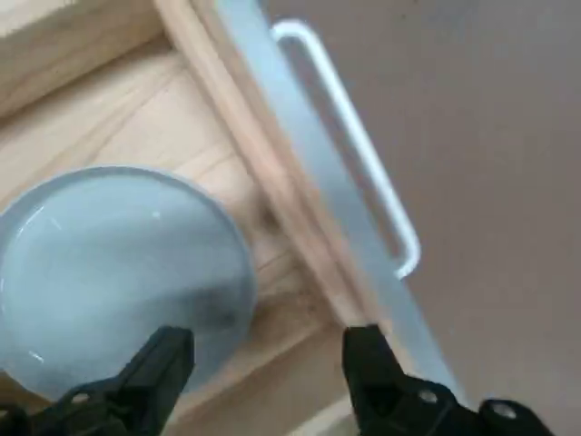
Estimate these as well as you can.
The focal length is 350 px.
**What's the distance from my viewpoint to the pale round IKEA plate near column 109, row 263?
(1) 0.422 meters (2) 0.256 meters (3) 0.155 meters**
2

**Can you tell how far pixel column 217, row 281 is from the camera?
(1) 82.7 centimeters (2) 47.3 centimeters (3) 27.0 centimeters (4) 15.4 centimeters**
3

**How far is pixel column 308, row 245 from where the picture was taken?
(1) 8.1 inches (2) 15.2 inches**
1

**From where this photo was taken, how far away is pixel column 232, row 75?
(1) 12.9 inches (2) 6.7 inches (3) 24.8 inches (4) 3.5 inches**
2

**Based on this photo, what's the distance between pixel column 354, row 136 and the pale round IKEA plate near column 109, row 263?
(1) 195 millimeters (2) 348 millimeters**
1

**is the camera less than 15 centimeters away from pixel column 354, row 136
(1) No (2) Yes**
1

